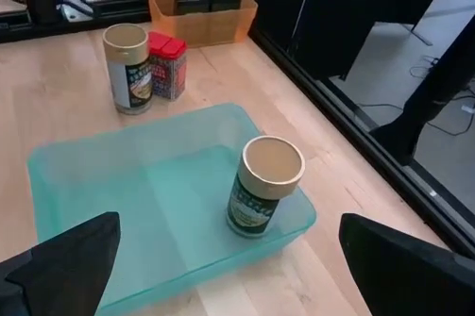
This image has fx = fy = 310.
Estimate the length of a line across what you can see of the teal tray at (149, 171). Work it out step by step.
Physical size ≈ 18.7 cm
Opposite edges: (137, 126), (199, 282)
Size in the image = √((199 − 137)² + (282 − 126)²) = 168 px
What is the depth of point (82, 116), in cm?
44.7
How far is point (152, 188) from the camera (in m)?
0.38
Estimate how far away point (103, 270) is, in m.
0.09
